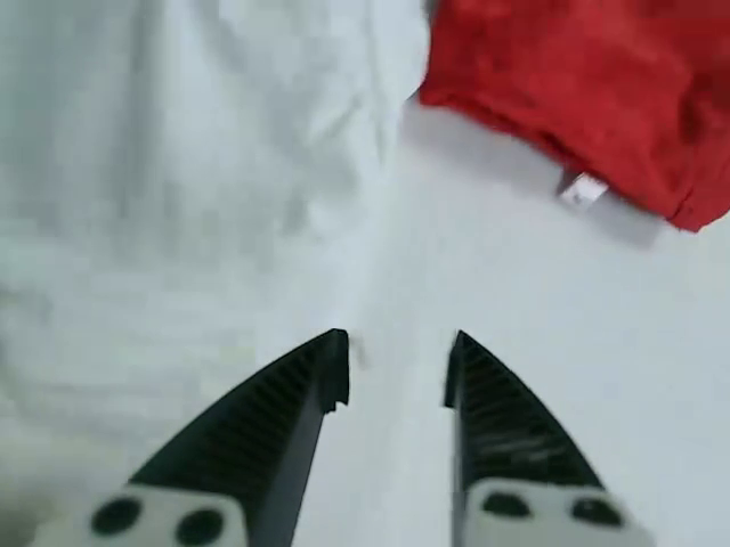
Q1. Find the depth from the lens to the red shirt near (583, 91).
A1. 8.4 in

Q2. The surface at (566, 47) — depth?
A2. 8.3 in

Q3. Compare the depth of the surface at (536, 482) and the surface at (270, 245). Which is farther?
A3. the surface at (270, 245)

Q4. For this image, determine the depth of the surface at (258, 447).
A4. 3.6 in

